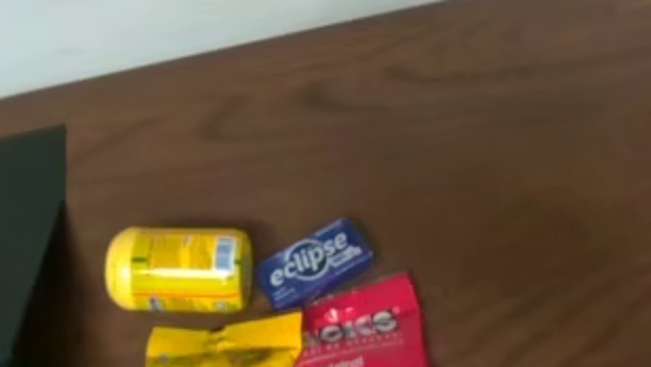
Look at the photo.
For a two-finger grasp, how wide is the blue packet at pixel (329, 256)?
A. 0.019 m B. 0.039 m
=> B. 0.039 m
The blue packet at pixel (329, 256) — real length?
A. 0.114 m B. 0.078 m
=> B. 0.078 m
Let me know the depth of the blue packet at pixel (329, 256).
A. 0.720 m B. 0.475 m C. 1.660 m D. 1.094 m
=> B. 0.475 m
